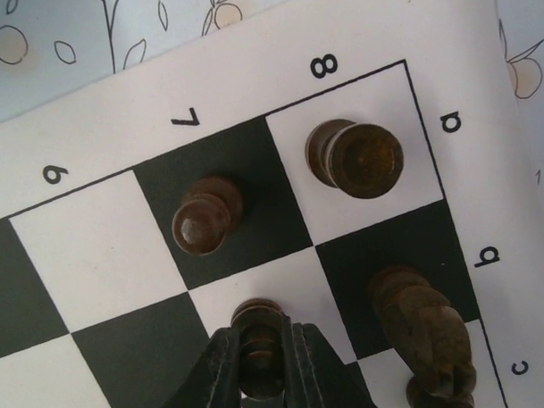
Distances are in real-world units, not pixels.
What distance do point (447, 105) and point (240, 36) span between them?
0.054 m

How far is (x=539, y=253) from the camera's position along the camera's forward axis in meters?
0.106

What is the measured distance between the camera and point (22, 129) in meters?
0.096

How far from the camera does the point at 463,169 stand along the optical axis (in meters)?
0.101

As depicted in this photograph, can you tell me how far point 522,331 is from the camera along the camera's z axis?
4.33 inches

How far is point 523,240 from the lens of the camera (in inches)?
4.13

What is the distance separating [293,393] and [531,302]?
81mm

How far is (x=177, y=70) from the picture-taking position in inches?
3.73

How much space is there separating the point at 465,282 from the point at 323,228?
0.043 metres

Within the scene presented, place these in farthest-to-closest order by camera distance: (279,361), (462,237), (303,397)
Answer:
(462,237) > (279,361) > (303,397)

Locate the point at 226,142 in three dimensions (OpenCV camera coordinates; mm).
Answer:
(-12, -16, 98)

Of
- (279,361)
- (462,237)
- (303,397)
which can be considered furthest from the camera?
(462,237)

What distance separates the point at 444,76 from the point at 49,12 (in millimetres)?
99

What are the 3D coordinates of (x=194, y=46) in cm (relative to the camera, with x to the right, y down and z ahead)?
(-1.9, -3.8, 9.4)

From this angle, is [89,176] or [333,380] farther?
[89,176]

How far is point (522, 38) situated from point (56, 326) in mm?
145

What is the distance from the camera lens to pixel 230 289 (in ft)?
0.346

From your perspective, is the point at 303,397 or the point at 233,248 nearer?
the point at 303,397

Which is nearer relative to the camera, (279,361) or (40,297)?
(279,361)

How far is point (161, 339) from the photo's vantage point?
4.25 inches

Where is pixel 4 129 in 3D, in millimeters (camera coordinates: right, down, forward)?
(-69, -19, 96)

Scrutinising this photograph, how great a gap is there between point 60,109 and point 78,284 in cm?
4.7

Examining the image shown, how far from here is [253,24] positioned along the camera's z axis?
9.3 cm
